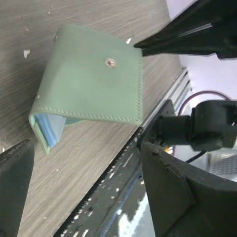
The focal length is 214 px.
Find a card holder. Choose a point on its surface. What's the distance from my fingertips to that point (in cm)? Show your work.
Where the fingertips would meet: at (86, 145), depth ≈ 14.9 cm
Card holder: at (90, 86), depth ≈ 15.6 cm
Forward = object depth - fingertip depth = 15.6 - 14.9 = 0.7 cm
Right of the fingertips ≈ 0.3 cm
Down from the fingertips ≈ -4.2 cm
Straight-line distance = sqrt(forward^2 + right^2 + down^2) = sqrt(0.7^2 + 0.3^2 + (-4.2)^2) = 4.3 cm
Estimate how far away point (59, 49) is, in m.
0.174
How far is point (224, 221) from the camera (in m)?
0.058
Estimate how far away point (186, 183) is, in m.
0.078
